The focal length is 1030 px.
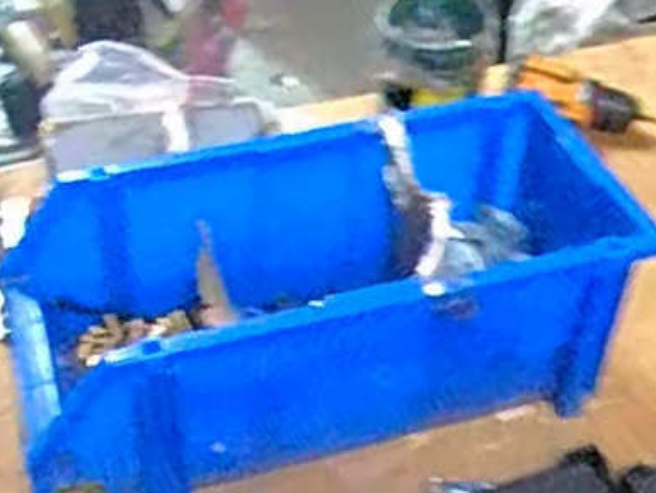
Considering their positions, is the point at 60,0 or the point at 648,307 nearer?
the point at 648,307

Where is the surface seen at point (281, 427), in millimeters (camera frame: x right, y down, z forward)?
(-33, 130, 740)

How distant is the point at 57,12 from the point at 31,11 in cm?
5.1

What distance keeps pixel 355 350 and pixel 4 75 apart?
1617 millimetres

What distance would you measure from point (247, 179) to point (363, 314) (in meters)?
0.174

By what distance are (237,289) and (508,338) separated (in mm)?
232

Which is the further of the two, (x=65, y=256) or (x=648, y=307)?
(x=648, y=307)

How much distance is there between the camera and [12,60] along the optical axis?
7.038ft

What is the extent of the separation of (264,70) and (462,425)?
1860 millimetres

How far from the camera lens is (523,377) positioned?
0.786 m

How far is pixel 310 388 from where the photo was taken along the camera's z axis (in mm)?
713

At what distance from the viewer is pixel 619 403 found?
2.732 ft

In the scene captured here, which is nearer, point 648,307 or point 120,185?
point 120,185

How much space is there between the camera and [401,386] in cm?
74.6

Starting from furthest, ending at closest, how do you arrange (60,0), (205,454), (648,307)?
(60,0)
(648,307)
(205,454)

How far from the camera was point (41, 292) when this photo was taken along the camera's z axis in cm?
79.2

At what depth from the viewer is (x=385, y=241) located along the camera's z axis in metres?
0.846

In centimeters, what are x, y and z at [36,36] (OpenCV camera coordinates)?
(-61.2, -44.0, 216.4)

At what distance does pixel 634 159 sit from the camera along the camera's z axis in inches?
42.07

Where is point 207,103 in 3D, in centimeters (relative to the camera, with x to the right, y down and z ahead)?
(-11.6, -13.7, 99.3)

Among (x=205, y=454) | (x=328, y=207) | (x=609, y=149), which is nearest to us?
(x=205, y=454)

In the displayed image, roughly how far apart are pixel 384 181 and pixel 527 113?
12.9cm

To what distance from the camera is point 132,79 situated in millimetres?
981
